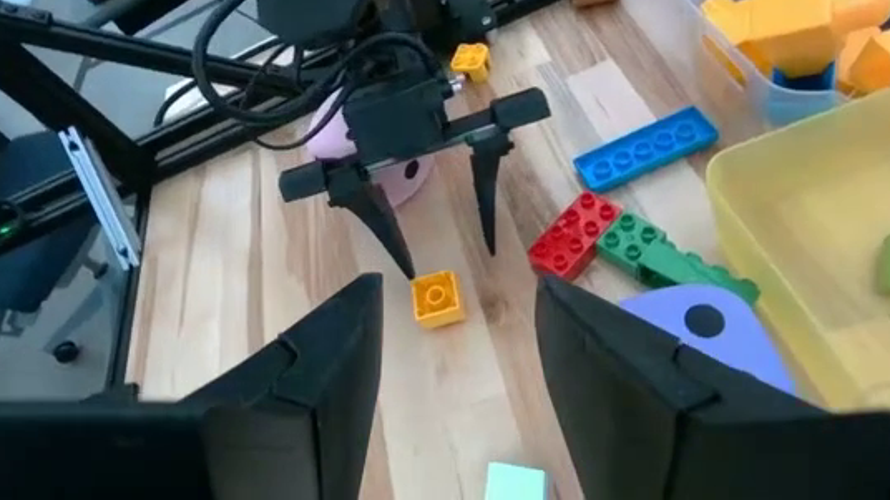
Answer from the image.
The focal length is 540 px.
A hand sweeping in sideways from the left side of the frame would come level with which one first, the red block near (x=563, y=250) or the pink die near (x=400, y=178)?
The pink die.
If you traced a finger across the picture starting from its right side, would it hit the pink die near (x=400, y=178) after the blue block near (x=681, y=133)?
Yes.
If the gripper ignored the item closer to the image's top edge, which of the red block near (x=563, y=250) or the blue block near (x=681, y=133) would it pick?
The red block.
If the items were numbered upward starting from the bottom of the picture, which of the blue block near (x=681, y=133) or the small yellow block near (x=437, y=301) gets the larger number?
The blue block.
Suppose the gripper grabbed at its current spot and missed the blue block near (x=681, y=133); from the camera's view, was the blue block near (x=681, y=133) to the right or left of the miss?
Right.
